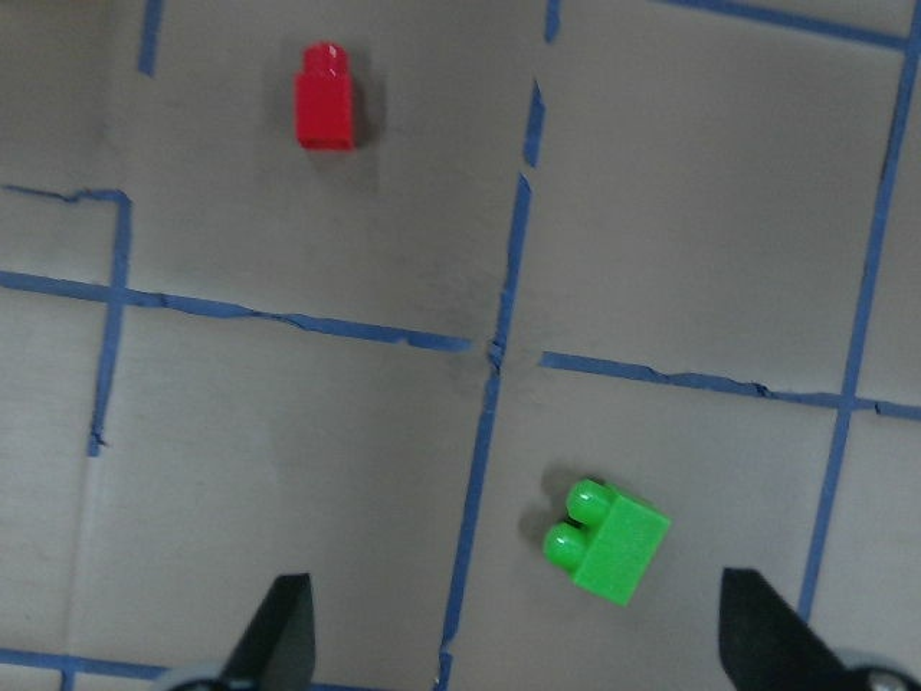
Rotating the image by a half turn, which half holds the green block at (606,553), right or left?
left
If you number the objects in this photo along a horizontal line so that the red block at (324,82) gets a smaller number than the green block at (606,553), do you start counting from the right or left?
left
